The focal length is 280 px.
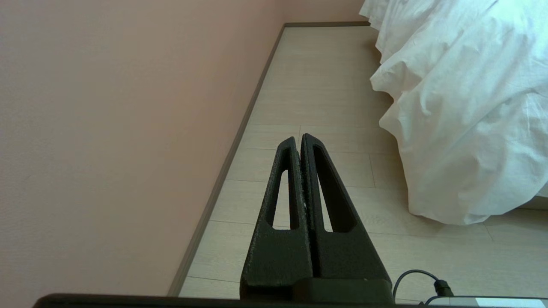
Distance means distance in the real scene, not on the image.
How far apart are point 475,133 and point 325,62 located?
4.888 feet

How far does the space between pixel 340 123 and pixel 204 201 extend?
2.490ft

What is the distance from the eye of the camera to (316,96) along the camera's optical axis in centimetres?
156.8

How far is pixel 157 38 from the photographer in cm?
60.5

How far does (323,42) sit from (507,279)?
6.735ft

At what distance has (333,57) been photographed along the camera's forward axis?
2.03m

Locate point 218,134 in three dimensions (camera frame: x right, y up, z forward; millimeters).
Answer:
(-208, 85, 1013)

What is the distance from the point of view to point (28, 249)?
34.8 centimetres

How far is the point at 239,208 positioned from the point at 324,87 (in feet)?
3.30

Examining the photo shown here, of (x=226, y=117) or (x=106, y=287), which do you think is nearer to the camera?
(x=106, y=287)

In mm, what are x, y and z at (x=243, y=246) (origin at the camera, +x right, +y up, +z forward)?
(-97, -267, 835)

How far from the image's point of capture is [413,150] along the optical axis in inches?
29.61

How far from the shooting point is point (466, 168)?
0.65 m

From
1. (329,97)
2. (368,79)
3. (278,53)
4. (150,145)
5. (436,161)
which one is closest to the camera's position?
(150,145)

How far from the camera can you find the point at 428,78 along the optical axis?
2.143 feet

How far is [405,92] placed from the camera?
720mm

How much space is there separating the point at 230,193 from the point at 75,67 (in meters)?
0.67

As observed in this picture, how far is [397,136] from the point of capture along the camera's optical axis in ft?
2.54

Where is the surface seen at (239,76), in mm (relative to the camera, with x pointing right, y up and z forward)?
(-163, 360, 1242)

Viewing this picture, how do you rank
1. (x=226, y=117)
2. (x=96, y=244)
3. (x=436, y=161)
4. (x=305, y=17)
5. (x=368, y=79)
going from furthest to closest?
(x=305, y=17) > (x=368, y=79) > (x=226, y=117) > (x=436, y=161) > (x=96, y=244)

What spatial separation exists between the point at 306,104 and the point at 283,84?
30.4 cm

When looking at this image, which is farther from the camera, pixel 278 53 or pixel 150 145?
pixel 278 53

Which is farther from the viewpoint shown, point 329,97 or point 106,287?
point 329,97
